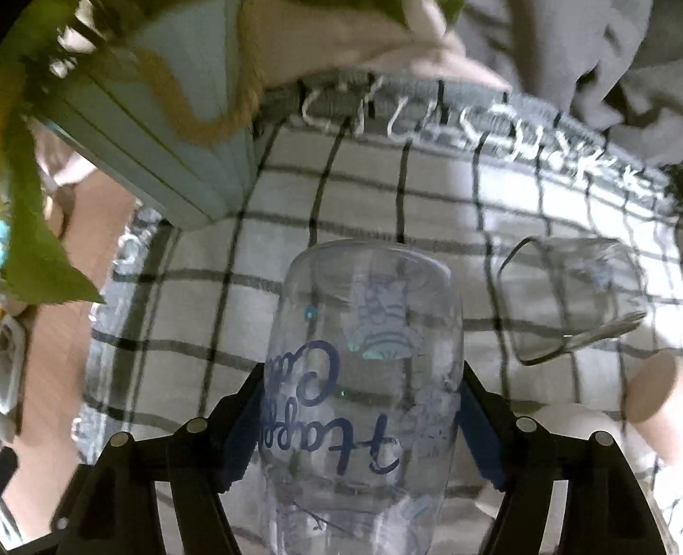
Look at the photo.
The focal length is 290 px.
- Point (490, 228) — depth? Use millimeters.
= 191
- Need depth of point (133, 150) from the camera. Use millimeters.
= 119
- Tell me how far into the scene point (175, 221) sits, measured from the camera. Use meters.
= 0.200
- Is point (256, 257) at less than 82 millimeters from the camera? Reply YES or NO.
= NO.
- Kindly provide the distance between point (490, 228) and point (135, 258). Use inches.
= 11.2
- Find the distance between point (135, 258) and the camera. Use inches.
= 8.1
